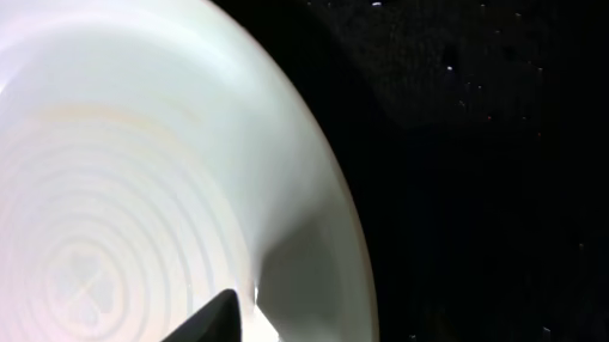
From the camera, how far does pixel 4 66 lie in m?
0.125

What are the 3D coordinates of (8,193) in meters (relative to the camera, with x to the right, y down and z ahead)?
(-0.094, 0.007, 0.128)

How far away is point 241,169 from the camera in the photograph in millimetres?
103

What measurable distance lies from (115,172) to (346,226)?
0.236 feet

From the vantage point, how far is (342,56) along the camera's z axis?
102 millimetres

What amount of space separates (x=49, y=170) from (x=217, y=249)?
61 mm

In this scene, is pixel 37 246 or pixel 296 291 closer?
pixel 296 291

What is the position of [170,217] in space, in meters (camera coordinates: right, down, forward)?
(-0.038, 0.013, 0.112)

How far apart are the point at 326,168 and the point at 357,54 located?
33mm

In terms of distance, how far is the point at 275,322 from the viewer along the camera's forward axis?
102mm

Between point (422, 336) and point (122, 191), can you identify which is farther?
point (122, 191)

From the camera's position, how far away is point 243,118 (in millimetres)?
101

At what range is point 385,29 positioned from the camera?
98 mm

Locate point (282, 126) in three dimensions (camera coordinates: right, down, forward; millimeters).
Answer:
(-5, -11, 95)

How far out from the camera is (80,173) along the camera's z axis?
0.120m

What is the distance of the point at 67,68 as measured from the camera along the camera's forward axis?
0.119 m

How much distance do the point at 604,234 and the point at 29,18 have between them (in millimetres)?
164

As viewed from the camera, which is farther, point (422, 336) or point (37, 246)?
point (37, 246)

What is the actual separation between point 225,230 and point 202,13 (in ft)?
0.186

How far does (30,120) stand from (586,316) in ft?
0.536

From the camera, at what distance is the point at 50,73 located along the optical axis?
12.1 centimetres
